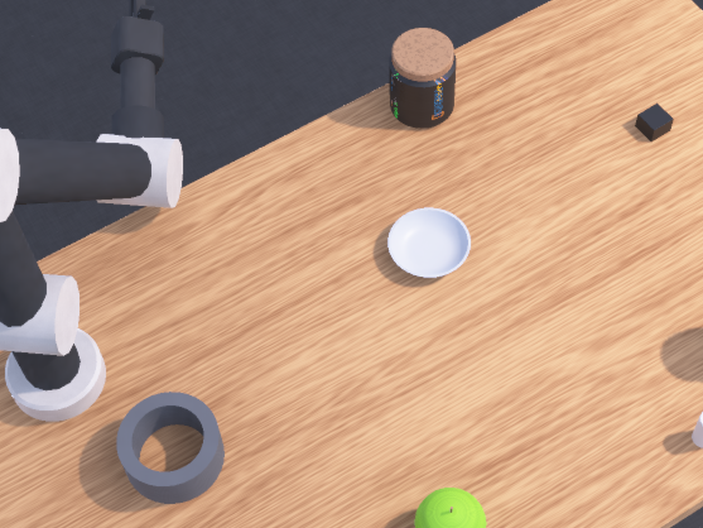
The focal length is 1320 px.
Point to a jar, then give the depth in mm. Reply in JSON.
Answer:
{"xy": [422, 77], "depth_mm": 1562}

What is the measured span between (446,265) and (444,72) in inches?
9.11

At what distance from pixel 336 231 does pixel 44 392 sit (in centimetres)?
38.6

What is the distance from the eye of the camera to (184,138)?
270.4 cm

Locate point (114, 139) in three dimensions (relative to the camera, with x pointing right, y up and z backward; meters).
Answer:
(-0.274, 0.143, -1.526)

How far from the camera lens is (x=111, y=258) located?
156.2cm

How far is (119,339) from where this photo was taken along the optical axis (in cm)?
150.4

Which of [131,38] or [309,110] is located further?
[309,110]

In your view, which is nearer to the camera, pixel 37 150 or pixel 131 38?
pixel 37 150

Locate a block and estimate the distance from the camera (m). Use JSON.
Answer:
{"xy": [654, 121], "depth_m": 1.608}

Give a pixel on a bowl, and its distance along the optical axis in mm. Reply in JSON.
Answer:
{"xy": [429, 243], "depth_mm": 1552}

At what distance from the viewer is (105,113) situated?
108.14 inches

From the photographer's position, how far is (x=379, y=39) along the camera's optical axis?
9.265 feet

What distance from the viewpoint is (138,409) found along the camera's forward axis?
4.601 feet

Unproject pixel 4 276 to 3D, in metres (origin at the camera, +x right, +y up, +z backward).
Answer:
(-0.324, -0.011, -1.234)

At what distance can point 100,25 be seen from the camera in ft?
9.433

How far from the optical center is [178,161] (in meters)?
1.556

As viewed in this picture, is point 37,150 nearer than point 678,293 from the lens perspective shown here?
Yes

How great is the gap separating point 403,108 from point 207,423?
47.5 cm

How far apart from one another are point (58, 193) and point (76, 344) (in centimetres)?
23.3
